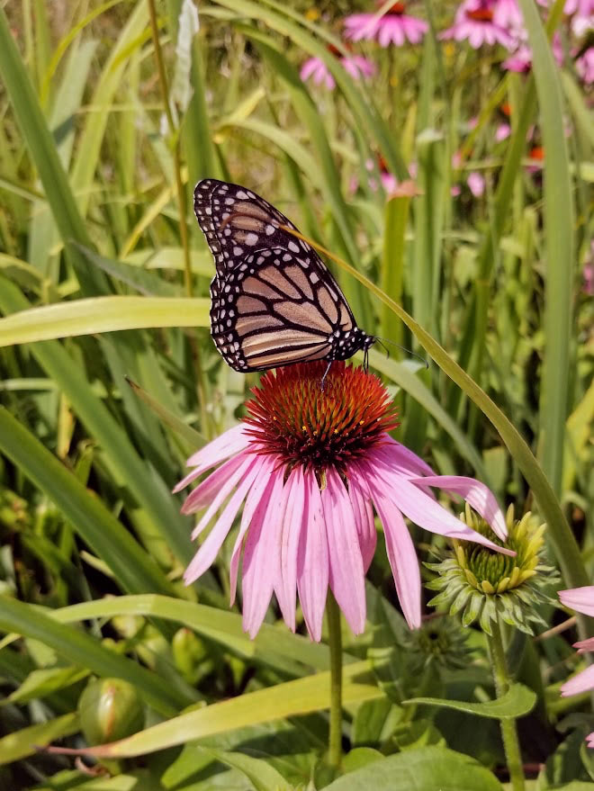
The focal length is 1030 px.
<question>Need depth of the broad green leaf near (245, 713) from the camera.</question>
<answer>Looks like 0.285m.</answer>
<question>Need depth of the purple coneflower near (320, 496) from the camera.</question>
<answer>Looks like 0.262m.</answer>
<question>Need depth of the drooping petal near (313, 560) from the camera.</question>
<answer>Looks like 0.255m.</answer>
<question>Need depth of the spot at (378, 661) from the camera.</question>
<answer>Looks like 0.300m.</answer>
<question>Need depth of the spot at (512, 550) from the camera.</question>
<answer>Looks like 0.247m.</answer>
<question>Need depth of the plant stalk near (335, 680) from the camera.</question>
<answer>Looks like 0.270m.</answer>
